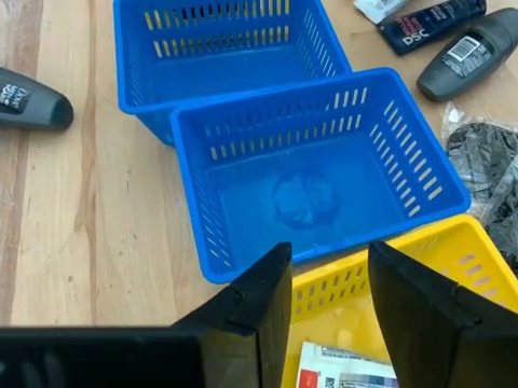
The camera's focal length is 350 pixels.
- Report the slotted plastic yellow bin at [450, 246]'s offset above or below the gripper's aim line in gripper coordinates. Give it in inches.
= 1.7 down
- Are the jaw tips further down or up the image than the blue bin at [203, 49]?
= down
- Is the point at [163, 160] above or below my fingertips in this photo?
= above
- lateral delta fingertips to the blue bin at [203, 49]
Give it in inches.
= 3.6 to the left
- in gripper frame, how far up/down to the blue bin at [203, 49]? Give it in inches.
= 2.7 up
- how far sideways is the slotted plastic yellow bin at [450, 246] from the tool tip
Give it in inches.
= 3.1 to the right
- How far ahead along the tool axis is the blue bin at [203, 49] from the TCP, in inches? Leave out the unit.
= 9.1
